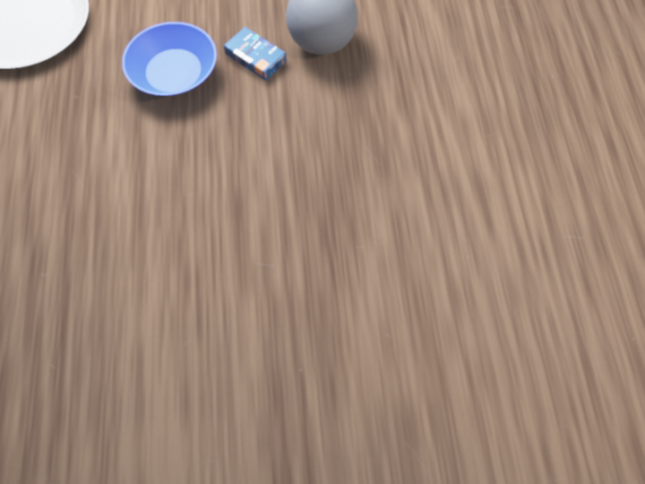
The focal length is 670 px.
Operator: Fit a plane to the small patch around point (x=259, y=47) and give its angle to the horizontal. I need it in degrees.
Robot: 0
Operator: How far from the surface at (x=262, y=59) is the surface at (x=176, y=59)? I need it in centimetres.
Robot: 8.5
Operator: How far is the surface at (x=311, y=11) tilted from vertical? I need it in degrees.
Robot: 52
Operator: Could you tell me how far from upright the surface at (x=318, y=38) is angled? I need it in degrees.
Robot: 10
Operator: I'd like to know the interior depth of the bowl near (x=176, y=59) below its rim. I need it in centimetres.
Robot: 1.8
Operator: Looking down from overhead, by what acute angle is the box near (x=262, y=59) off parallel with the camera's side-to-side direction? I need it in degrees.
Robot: 39
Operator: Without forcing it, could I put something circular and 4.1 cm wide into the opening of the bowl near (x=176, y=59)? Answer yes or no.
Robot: yes
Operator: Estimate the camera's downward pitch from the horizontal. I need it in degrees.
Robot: 64
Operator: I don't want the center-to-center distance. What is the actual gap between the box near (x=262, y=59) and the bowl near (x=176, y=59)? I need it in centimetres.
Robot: 1.3
